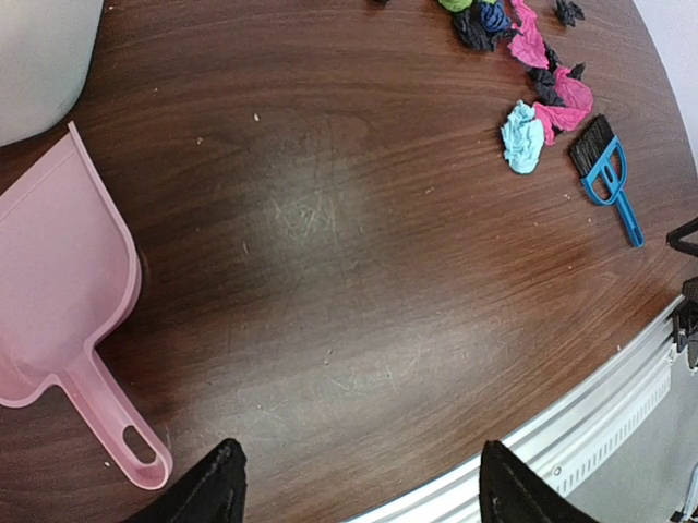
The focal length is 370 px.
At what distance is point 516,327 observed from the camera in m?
0.283

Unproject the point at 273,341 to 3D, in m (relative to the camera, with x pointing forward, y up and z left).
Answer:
(0.218, -0.042, 0.052)

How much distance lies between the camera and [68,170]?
0.568 feet

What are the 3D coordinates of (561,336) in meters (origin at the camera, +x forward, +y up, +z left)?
(0.303, -0.059, -0.188)

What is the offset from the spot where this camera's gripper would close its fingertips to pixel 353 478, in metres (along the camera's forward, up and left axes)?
(0.140, -0.094, 0.004)

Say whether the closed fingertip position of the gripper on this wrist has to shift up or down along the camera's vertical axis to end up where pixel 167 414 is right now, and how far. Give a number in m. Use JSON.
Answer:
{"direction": "down", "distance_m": 0.035}

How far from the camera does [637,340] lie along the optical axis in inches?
13.99

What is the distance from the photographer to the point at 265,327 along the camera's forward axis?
0.217 meters

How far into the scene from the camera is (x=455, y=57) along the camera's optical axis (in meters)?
0.271

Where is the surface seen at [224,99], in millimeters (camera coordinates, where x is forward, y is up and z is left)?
(210, 112, 87)

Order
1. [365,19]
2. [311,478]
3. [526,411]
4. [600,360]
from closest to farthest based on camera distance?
1. [311,478]
2. [365,19]
3. [526,411]
4. [600,360]

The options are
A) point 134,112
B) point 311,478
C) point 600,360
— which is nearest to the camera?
point 134,112

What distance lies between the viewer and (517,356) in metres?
0.283

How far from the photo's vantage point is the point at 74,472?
16.9cm

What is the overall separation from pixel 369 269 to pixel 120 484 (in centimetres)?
22.5

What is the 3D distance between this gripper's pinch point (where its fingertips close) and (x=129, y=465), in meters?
0.139

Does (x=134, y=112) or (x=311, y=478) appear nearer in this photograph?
(x=134, y=112)

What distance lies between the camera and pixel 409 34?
25.7 centimetres

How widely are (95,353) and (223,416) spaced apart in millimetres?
87

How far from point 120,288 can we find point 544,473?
392 mm

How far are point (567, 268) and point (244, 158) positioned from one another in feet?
0.954

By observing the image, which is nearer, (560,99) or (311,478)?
(311,478)

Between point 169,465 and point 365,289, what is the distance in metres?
0.159

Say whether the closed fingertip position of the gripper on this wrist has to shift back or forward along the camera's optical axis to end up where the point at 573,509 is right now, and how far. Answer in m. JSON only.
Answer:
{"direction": "back", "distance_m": 0.038}

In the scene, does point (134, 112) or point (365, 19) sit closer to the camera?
point (134, 112)

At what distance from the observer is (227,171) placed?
0.692 feet

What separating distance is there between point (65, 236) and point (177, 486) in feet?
0.618
